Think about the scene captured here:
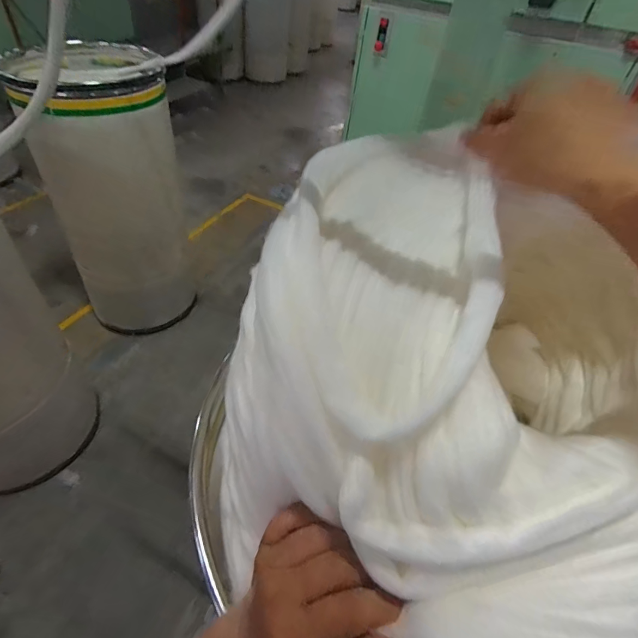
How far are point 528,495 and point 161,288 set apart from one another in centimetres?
181.1

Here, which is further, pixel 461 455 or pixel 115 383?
pixel 115 383

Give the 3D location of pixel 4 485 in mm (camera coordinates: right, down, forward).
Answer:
(-1049, 552, 1272)

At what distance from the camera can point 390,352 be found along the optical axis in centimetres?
24.4

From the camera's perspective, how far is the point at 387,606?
0.734ft

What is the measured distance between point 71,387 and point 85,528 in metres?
0.47

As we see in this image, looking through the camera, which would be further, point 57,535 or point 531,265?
point 57,535

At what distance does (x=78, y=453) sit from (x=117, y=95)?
1.26m

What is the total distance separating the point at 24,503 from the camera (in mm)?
1292

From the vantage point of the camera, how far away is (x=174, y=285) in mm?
1811

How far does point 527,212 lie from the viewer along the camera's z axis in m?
0.34

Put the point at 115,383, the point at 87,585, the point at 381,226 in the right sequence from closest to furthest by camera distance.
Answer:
the point at 381,226
the point at 87,585
the point at 115,383

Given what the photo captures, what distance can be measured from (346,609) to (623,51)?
2.17m

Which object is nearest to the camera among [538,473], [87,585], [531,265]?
[538,473]

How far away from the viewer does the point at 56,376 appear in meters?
1.23

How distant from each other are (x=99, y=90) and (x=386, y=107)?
4.723 ft

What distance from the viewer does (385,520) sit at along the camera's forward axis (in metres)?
0.23

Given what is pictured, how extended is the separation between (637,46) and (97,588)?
2689mm

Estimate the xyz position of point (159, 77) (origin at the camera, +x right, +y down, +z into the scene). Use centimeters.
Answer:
(-54.8, -83.4, 129.6)

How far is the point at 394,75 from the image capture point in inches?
79.18

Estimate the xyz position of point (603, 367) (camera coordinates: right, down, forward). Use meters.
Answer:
(0.242, 0.040, 0.354)

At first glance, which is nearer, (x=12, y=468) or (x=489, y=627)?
(x=489, y=627)

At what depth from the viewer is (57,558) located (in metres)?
1.23
